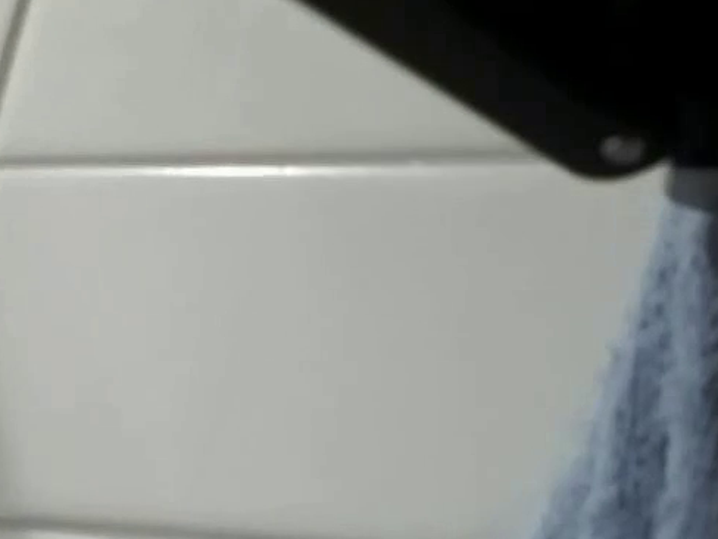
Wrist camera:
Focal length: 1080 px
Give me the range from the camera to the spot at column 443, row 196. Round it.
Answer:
20 cm.
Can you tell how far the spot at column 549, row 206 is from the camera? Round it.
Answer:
19 cm.
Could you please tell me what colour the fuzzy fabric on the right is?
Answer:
Blue-grey
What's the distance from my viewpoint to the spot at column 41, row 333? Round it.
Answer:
23 cm.
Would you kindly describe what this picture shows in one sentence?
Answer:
A blurry close-up shows a white tiled wall, with a dark angled part bearing a round metal fastener at the upper right and a fluffy blue-grey cloth below it.
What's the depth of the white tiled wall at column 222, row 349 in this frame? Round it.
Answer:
21 cm.
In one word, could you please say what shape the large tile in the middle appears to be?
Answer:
Rectangular
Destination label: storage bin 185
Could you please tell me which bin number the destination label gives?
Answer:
Bin 185
